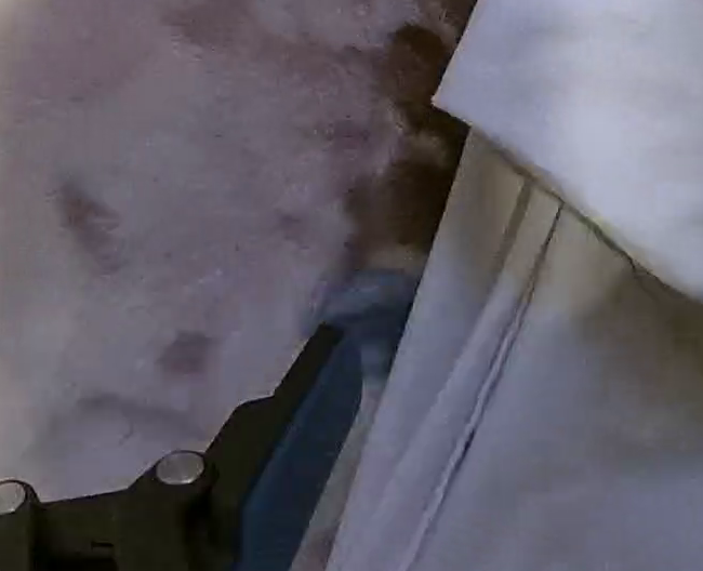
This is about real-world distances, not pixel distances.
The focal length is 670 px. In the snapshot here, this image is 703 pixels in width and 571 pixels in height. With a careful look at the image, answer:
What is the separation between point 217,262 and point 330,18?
0.054 meters

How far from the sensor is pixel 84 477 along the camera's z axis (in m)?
0.130

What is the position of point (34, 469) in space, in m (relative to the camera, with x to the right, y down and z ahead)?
(-0.069, 0.041, 0.127)

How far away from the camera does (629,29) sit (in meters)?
0.124

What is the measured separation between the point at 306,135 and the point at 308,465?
0.214 feet

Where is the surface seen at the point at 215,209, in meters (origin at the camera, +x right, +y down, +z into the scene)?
(-0.027, -0.014, 0.129)

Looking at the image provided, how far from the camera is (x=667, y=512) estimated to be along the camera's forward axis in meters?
0.158

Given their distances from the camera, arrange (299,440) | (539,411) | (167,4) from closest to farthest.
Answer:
(299,440)
(167,4)
(539,411)

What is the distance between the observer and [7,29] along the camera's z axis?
114 millimetres

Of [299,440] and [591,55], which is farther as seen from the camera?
[591,55]

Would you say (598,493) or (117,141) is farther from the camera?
(598,493)

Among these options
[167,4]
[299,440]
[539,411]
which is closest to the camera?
[299,440]

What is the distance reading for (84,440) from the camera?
0.423 feet

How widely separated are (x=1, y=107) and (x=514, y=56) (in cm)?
10.4

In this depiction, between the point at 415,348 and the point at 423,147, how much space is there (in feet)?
0.137

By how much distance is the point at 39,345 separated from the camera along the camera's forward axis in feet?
0.409

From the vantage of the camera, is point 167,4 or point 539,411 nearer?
point 167,4

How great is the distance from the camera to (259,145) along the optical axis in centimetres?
12.9

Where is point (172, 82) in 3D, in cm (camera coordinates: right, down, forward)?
(-3.7, -3.7, 12.4)

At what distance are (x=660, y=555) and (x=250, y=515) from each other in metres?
0.130

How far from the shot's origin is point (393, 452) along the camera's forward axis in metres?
0.139

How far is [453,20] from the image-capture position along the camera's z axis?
0.134m

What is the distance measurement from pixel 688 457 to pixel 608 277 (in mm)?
58
